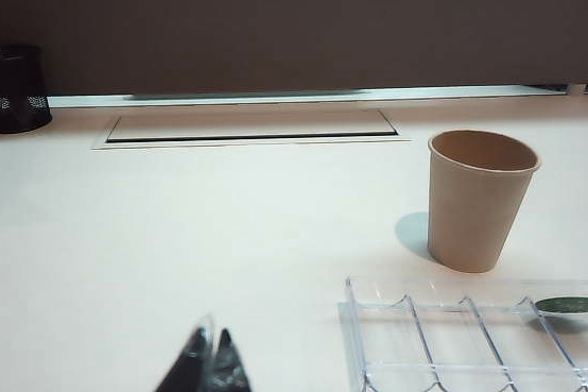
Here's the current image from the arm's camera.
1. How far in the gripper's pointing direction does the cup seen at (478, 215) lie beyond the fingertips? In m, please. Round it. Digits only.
0.22
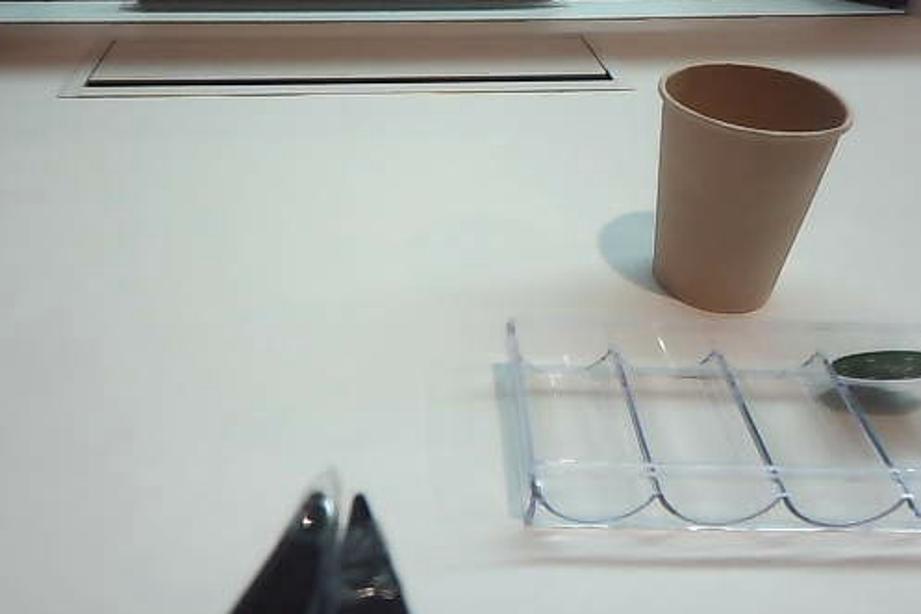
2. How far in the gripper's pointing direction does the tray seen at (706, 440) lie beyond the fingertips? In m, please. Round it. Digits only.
0.16
